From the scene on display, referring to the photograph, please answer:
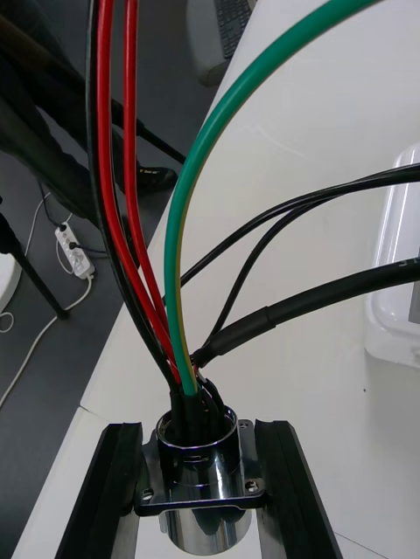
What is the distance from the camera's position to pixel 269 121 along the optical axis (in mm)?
439

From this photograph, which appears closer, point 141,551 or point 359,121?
point 141,551

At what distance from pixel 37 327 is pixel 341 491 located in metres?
1.352

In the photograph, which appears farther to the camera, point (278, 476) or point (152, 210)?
point (152, 210)

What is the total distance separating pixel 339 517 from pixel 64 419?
1.118m

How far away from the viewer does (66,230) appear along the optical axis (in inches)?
58.30

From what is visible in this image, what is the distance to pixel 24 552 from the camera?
32.0 centimetres

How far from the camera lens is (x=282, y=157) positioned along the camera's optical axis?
40.9 centimetres

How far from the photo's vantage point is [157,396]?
338 millimetres

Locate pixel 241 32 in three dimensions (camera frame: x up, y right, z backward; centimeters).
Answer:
(68.0, 9.6, -93.7)

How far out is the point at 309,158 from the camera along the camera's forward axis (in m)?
0.396

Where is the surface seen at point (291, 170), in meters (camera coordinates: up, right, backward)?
(0.125, 0.098, -0.397)

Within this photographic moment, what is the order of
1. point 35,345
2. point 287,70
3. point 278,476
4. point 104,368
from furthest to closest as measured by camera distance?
point 35,345
point 287,70
point 104,368
point 278,476

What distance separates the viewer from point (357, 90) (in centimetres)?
41.4

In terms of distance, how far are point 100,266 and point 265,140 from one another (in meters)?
1.095

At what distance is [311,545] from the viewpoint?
6.4 centimetres

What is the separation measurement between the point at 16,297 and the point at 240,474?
5.269ft

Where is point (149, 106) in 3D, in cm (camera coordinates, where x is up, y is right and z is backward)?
(82.6, -27.8, -164.0)

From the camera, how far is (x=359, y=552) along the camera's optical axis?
0.787 feet

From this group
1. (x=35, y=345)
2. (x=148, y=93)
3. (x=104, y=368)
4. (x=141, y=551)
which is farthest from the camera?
(x=148, y=93)

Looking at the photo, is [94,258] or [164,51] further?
[164,51]

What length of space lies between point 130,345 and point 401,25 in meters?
0.520

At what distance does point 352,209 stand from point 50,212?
1.582 metres
